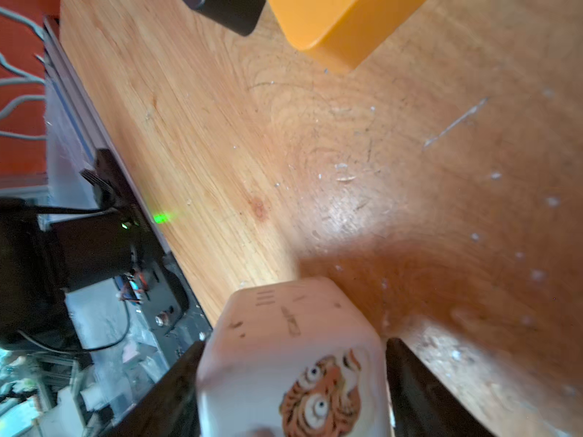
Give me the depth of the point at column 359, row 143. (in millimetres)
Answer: The camera sees the point at column 359, row 143 at a depth of 106 millimetres.
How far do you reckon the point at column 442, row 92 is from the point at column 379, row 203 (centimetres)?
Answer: As the crow flies, the point at column 442, row 92 to the point at column 379, row 203 is 4.4 centimetres.
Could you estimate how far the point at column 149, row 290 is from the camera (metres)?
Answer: Looking through the camera, the point at column 149, row 290 is about 0.260 metres away.
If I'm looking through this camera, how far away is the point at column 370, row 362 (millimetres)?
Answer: In this image, the depth of the point at column 370, row 362 is roughly 72 millimetres.
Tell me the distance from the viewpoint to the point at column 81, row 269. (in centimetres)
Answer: The point at column 81, row 269 has a depth from the camera of 21.8 centimetres.
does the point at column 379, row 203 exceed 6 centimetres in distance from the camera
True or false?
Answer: true
